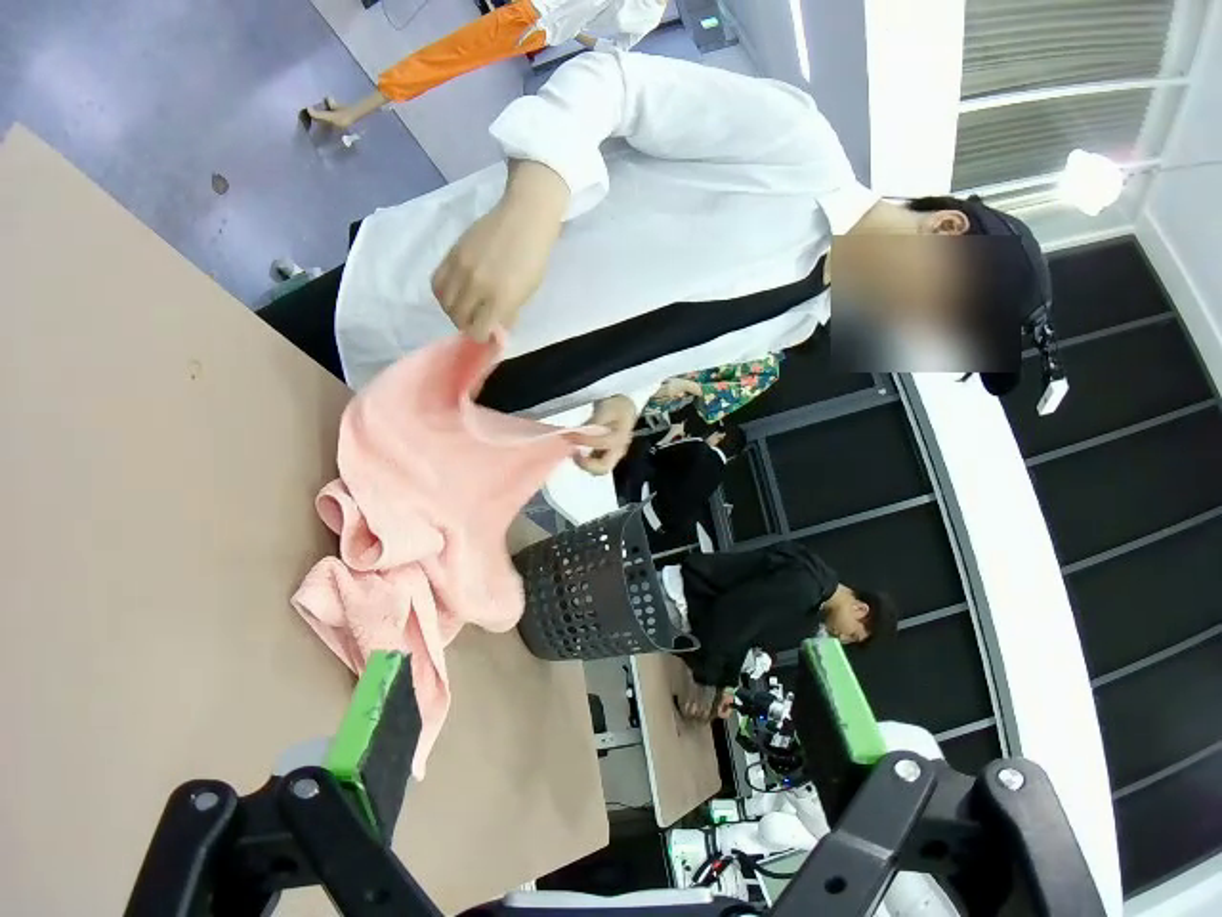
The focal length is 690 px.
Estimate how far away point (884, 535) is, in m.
4.596
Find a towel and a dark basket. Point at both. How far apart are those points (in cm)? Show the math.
Towel: at (440, 469), depth ≈ 75.0 cm
Dark basket: at (596, 606), depth ≈ 98.8 cm
Gap across the image ≈ 26.1 cm
Depth gap = 98.8 - 75.0 = 23.8 cm
Total distance = sqrt(gap across the image^2 + depth gap^2) = sqrt(26.1^2 + 23.8^2) = 35.3 cm
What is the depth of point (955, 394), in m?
4.406
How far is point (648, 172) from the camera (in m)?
0.788
